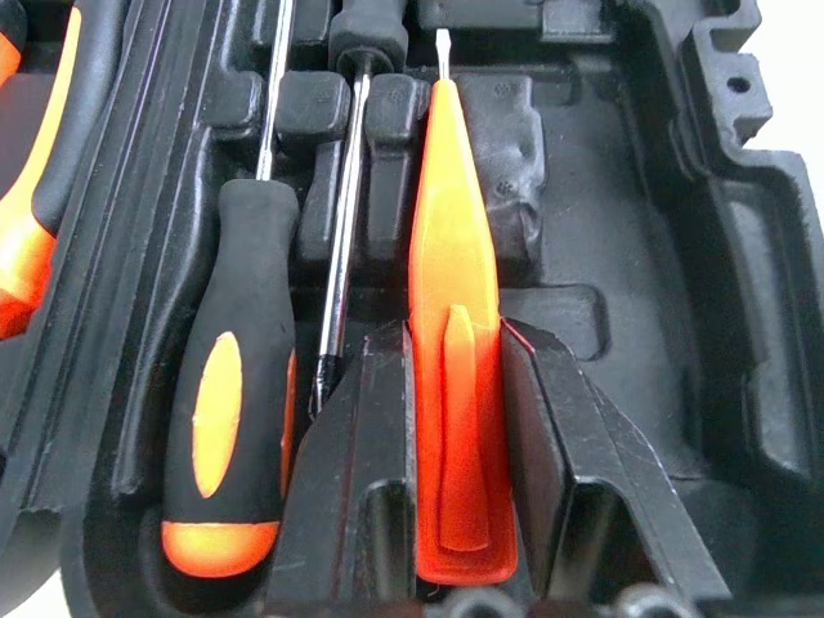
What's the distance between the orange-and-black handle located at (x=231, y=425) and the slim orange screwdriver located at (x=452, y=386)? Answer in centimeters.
4.0 cm
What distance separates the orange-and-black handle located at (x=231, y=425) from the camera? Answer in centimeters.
9.0 cm
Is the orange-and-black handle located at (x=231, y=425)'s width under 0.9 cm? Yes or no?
No
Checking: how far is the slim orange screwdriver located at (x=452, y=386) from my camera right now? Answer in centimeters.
8.6 cm
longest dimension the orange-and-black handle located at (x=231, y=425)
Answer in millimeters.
77 mm
